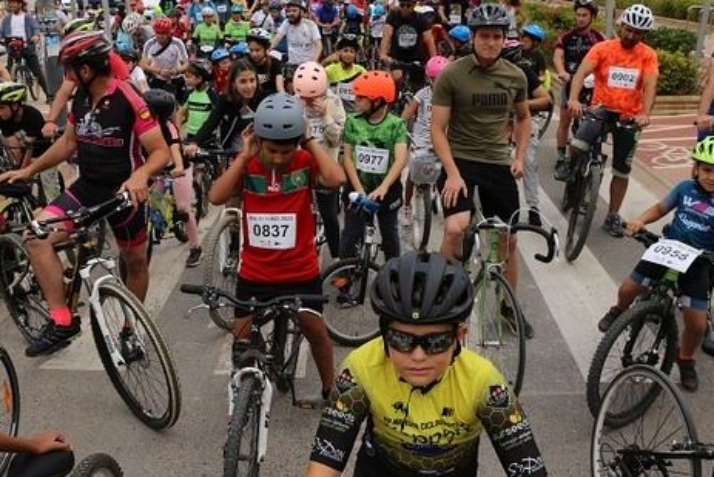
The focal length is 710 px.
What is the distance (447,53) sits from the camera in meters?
11.7

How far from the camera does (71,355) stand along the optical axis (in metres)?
5.44

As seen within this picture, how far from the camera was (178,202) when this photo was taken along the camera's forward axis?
6.84m

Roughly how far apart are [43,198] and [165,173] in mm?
2464

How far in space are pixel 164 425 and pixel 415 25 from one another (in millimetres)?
8120

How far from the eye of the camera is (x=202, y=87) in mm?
8040

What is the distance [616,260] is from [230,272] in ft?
12.4

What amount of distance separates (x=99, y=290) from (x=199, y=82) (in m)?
4.22

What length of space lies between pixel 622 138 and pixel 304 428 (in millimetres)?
4522

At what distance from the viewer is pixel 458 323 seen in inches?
86.0

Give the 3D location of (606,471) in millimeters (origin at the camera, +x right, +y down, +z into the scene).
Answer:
(1289, 1201, 3716)

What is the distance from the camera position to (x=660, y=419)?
12.3ft

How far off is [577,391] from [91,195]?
11.8 ft

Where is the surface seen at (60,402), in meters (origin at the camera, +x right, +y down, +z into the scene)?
(-2.02, 1.11, 4.81)

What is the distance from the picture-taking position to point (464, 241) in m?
5.07

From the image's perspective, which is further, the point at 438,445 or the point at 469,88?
the point at 469,88

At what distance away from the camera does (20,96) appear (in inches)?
277

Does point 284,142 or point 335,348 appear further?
point 335,348

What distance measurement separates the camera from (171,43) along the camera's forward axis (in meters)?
11.1

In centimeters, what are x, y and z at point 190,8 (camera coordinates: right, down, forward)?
(-491, -677, 2045)

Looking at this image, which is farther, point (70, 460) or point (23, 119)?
point (23, 119)

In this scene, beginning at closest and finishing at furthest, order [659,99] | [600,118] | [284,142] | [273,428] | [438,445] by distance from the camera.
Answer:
1. [438,445]
2. [284,142]
3. [273,428]
4. [600,118]
5. [659,99]

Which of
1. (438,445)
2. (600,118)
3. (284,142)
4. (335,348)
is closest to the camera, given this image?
(438,445)
